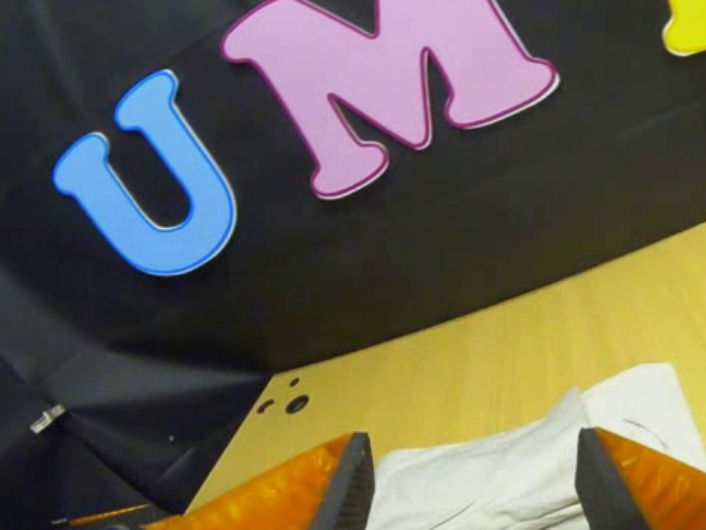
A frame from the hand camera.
| far object the surface at (134, 22) vs the surface at (55, 126) | The surface at (55, 126) |
| far object the surface at (354, 119) vs the surface at (100, 166) | The surface at (100, 166) |
| far object the surface at (641, 418) vs the surface at (295, 506) | The surface at (641, 418) |
| range the surface at (354, 119) to the surface at (438, 433) | 17in |
| spatial distance the surface at (641, 418) to the surface at (100, 166) | 31in |
| the surface at (438, 433) range from camera | 21in |
